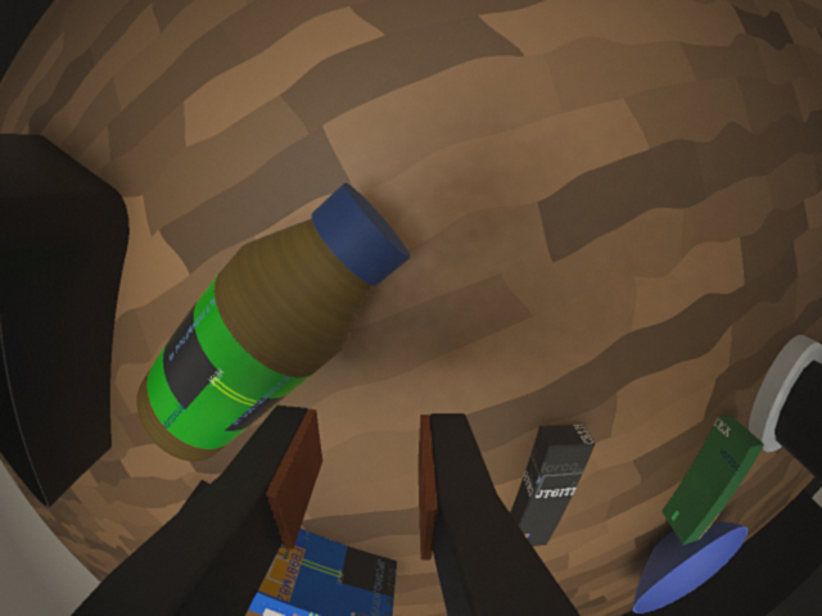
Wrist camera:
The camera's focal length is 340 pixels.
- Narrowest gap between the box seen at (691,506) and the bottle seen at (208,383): 21.3 cm
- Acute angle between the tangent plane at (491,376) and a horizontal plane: 0 degrees
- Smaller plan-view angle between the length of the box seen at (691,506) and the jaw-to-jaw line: 84 degrees
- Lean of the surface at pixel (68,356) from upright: 0 degrees
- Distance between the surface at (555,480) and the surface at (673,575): 24.3 cm
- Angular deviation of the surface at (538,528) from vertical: 90 degrees
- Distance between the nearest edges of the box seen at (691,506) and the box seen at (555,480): 10.4 cm
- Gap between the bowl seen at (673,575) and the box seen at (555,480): 11.3 cm
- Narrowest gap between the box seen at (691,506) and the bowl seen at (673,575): 0.7 cm
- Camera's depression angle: 74 degrees
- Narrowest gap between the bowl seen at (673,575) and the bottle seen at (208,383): 26.4 cm
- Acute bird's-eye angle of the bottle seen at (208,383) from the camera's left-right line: 40 degrees
